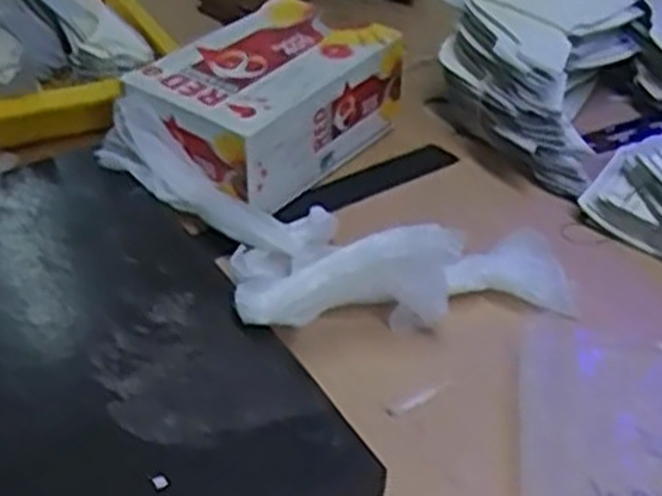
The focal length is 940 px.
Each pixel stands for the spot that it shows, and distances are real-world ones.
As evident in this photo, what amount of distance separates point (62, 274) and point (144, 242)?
0.169 feet

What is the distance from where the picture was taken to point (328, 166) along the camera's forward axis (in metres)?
0.605

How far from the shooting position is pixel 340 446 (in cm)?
42.2

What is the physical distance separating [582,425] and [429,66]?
357mm

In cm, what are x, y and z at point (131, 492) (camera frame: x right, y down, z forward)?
(-8.4, 10.3, 39.7)

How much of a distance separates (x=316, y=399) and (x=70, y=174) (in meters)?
0.227

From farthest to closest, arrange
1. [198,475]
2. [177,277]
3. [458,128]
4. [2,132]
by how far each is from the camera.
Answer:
[458,128], [2,132], [177,277], [198,475]

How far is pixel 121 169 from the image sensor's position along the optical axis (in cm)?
55.3

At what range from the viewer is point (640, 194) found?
0.565m

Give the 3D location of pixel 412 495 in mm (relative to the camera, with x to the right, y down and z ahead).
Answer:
(38, 114, 433)

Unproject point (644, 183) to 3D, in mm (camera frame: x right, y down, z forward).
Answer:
(189, -39, 567)

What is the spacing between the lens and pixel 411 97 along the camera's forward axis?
687 mm

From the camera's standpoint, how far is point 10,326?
458 mm

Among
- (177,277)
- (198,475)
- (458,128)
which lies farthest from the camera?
(458,128)

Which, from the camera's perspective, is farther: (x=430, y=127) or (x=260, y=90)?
(x=430, y=127)

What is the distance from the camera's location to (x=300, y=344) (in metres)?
0.489

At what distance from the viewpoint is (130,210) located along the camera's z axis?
538 mm

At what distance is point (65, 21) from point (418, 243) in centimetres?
35.2

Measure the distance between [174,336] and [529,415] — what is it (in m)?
0.177

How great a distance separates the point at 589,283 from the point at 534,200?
0.094 m

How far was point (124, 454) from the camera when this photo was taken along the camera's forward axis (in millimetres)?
409

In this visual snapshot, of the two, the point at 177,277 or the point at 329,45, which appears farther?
the point at 329,45
